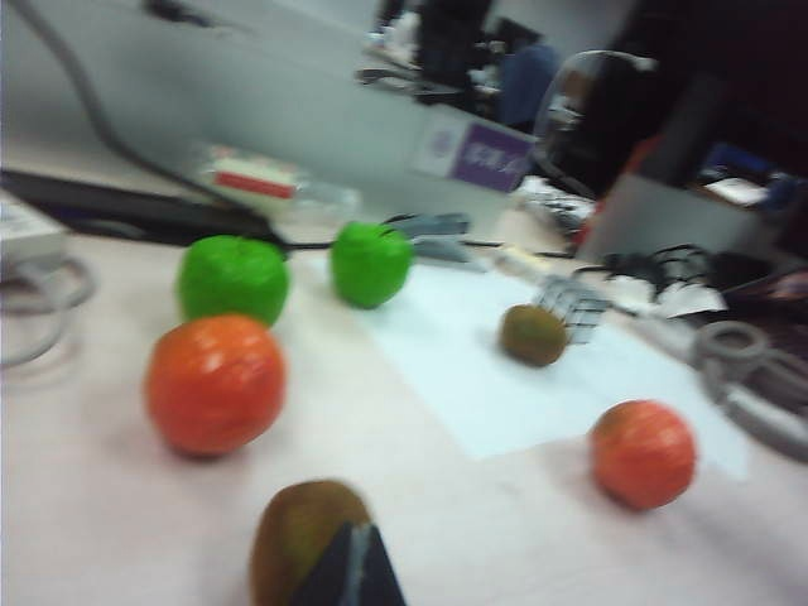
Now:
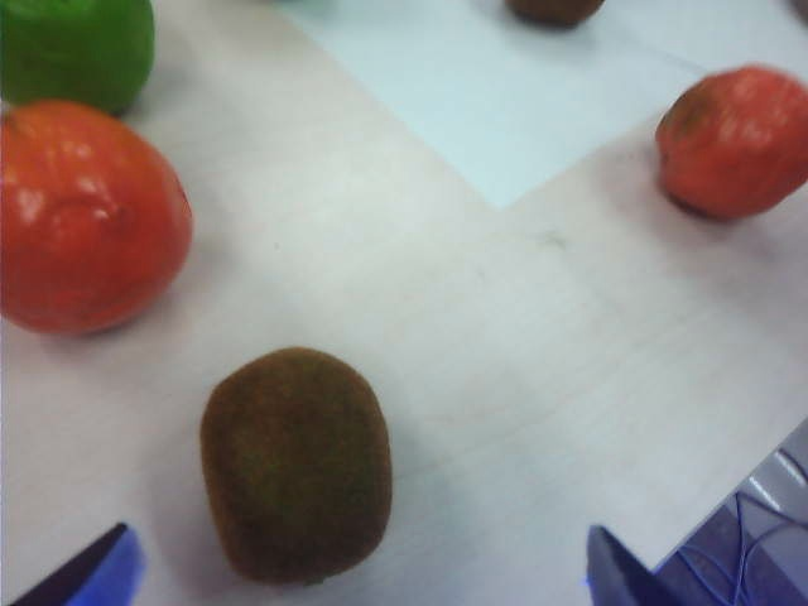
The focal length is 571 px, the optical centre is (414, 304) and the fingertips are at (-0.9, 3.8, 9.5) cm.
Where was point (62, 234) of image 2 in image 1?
[227, 379]
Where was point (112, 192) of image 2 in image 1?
[261, 365]
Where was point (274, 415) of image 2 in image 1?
[319, 500]
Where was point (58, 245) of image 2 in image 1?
[222, 385]
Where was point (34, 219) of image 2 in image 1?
[215, 369]
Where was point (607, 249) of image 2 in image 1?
[548, 505]
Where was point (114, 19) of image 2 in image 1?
[271, 292]
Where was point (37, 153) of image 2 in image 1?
[229, 337]
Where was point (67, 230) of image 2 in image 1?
[231, 378]
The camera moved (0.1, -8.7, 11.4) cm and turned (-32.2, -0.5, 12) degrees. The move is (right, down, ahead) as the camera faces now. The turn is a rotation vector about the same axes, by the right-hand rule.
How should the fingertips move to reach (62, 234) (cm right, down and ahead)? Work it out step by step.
Same point in image 1: (227, 379)
Lens distortion: small
Without the rotation = (227, 379) rotated by (32.2, 0.5, -12) degrees = (205, 86)
Disparity in y = 86 - 234 = -148 px
Pixels from centre = 86 - 304 = -218 px
Depth = (focal length * move down - pixels from centre * move ahead) / disparity = (571 * (-8.7) - (-218) * 11.4) / (-148) = (-4967.7 - (-2485.2)) / (-148) = -2482.5 / (-148) = 16.8 cm
Right of the camera = (x - centre x) * depth / focal length = (62 - 414) * 16.8 / 571 = -10.4 cm
Down from the camera = (y - centre y) * depth / focal length = (234 - 304) * 16.8 / 571 = -2.1 cm
From the fingertips = (right, down, depth) - fingertips = (-10.4, -2.1, 16.8) - (-0.9, 3.8, 9.5) = (-9.5, -5.9, 7.3) cm
Is that point where the fingertips would close? no
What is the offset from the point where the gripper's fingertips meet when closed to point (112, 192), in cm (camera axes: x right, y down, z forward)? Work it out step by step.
Same point in image 1: (261, 365)
Lens distortion: small
Without the rotation = (261, 365) rotated by (32.2, 0.5, -12) degrees = (234, 62)
Disparity in y = 62 - 192 = -130 px
Pixels from centre = 62 - 304 = -242 px
Depth = (focal length * move down - pixels from centre * move ahead) / disparity = (571 * (-8.7) - (-242) * 11.4) / (-130) = (-4967.7 - (-2758.8)) / (-130) = -2208.9 / (-130) = 17.0 cm
Right of the camera = (x - centre x) * depth / focal length = (112 - 414) * 17.0 / 571 = -9.0 cm
Down from the camera = (y - centre y) * depth / focal length = (192 - 304) * 17.0 / 571 = -3.3 cm
From the fingertips = (right, down, depth) - fingertips = (-9.0, -3.3, 17.0) - (-0.9, 3.8, 9.5) = (-8.1, -7.1, 7.5) cm
Is that point where the fingertips would close? no
